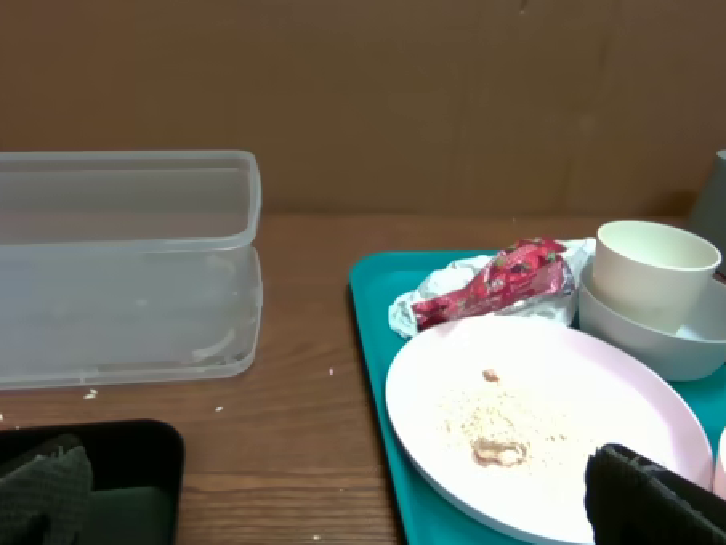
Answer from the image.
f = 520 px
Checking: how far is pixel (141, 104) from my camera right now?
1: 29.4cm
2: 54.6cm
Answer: 2
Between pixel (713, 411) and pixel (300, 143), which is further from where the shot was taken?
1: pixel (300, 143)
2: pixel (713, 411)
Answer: 1
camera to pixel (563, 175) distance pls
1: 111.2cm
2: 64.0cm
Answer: 2
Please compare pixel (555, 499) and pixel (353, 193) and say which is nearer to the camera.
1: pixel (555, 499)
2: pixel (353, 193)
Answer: 1
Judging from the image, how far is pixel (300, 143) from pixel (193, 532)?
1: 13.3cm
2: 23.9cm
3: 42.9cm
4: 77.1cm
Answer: 3
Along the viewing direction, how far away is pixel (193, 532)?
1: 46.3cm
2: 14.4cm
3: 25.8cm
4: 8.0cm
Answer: 3
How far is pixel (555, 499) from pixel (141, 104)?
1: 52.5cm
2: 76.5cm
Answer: 1
